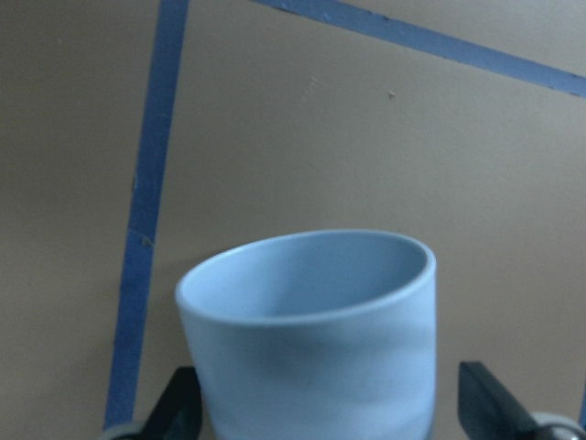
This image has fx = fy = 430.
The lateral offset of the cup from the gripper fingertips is 7 mm left.
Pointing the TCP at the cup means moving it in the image up.
